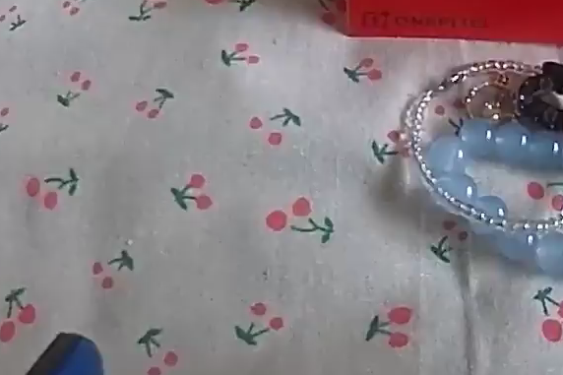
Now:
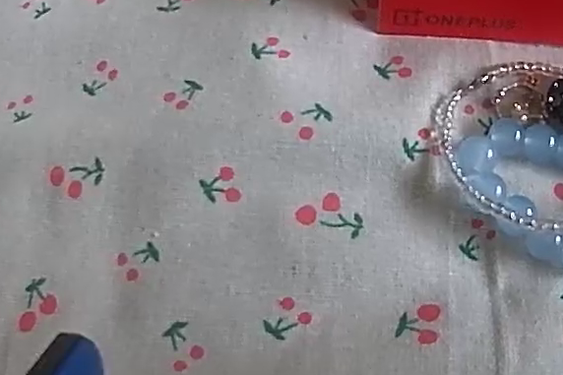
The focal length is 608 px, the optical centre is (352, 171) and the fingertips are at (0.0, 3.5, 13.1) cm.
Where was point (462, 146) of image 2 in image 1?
[432, 147]
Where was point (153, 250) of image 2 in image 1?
[127, 258]
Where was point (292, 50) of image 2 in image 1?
[262, 56]
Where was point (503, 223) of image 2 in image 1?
[474, 224]
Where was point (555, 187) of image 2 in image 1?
[528, 186]
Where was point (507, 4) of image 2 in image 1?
[478, 3]
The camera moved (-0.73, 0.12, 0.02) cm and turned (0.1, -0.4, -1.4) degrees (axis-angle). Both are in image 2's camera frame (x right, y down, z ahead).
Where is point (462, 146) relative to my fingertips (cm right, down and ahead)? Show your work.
Same point in image 1: (432, 147)
Lens distortion: small
Without the rotation = (432, 147) rotated by (-0.1, 0.4, 1.4) degrees = (437, 150)
Shift in x = 437 - 462 = -25 px
Pixels from centre = 437 - 352 = 85 px
Depth = (focal length * move right - pixels from centre * move ahead) / shift = (608 * (-0.73) - 85 * 0.02) / (-25) = (-443.84 - 1.7) / (-25) = -445.54 / (-25) = 17.8 cm
Right of the camera = (x - centre x) * depth / focal length = (462 - 352) * 17.8 / 608 = 3.2 cm
Down from the camera = (y - centre y) * depth / focal length = (146 - 171) * 17.8 / 608 = -0.7 cm
From the fingertips = (right, down, depth) - fingertips = (3.2, -0.7, 17.8) - (0.0, 3.5, 13.1) = (3.2, -4.2, 4.7) cm
Would closing now pinch that exact spot? no
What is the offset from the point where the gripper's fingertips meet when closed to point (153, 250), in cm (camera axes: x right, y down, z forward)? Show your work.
Same point in image 1: (127, 258)
Lens distortion: too large to triangulate
Estimated depth ~ 16.5 cm
Right of the camera ~ -5.7 cm
Down from the camera ~ 2.3 cm
From the fingertips = (right, down, depth) - fingertips = (-5.7, 2.3, 16.5) - (0.0, 3.5, 13.1) = (-5.7, -1.2, 3.4) cm
Would closing now pinch that exact spot? no
